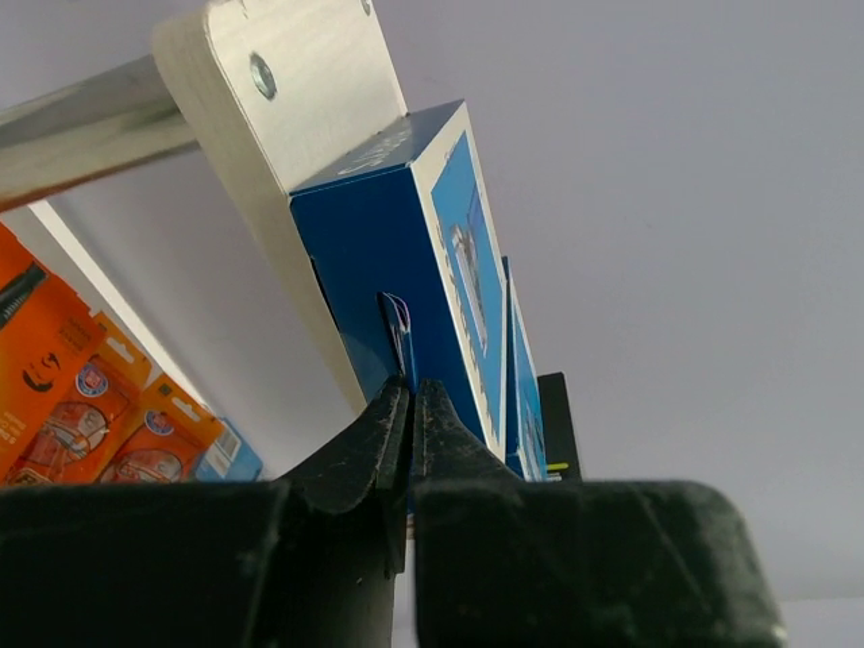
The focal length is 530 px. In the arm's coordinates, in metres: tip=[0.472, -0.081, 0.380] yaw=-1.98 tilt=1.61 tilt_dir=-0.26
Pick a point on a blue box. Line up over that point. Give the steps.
Blue box: at (230, 459)
Spot straight below the gripper: (415, 388)
Offset right in the picture ≈ 0.237 m, after correcting for the viewing angle (in raw pixels, the point is left of the landing spot)
Offset up in the picture ≈ 0.183 m, after correcting for the viewing angle (in raw pixels, the point is below the landing spot)
Picture right, in the arm's axes = (cos(yaw), sin(yaw)) = (cos(-1.98), sin(-1.98)) = (-0.398, -0.917)
Picture up, in the arm's axes = (-sin(yaw), cos(yaw)) = (0.917, -0.398)
Move = offset right × picture right + offset up × picture up = 0.237 × (-0.398, -0.917) + 0.183 × (0.917, -0.398) = (0.073, -0.290) m
New position = tip + move = (0.472, -0.081) + (0.073, -0.290) = (0.545, -0.371) m
Length of the move = √(0.073² + (-0.290)²) = 0.299 m
Lined up before moving (within 0.02 m)? 0.299 ≥ 0.02, so no
